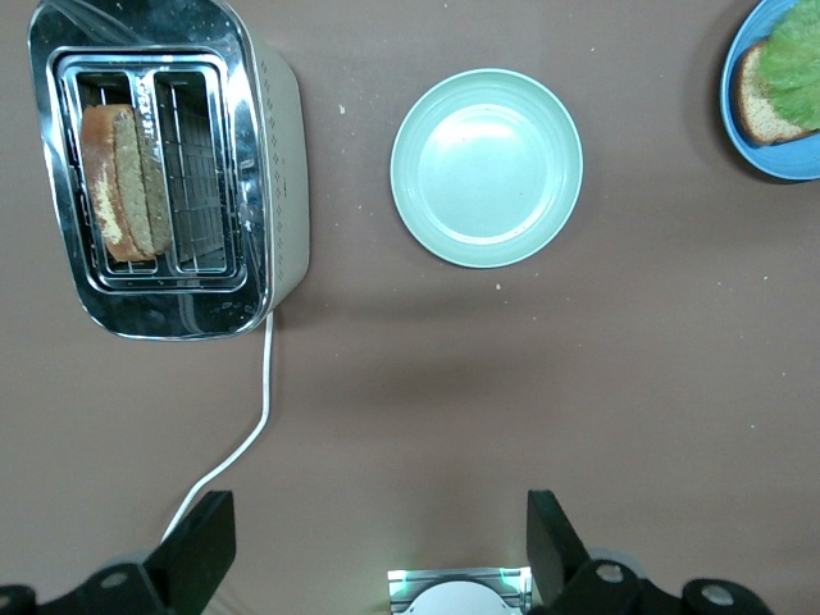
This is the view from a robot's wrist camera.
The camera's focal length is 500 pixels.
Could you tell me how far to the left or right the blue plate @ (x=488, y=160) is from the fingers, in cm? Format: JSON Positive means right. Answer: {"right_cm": 8.8}
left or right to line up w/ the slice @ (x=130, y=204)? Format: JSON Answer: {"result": "left"}
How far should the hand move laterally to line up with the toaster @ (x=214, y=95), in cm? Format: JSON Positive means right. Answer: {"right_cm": -12.7}
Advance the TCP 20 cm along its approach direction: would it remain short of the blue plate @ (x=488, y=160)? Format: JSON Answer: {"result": true}
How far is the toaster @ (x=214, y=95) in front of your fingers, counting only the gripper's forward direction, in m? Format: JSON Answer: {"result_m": 0.193}
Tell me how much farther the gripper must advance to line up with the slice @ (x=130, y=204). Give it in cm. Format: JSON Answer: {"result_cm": 17.0}
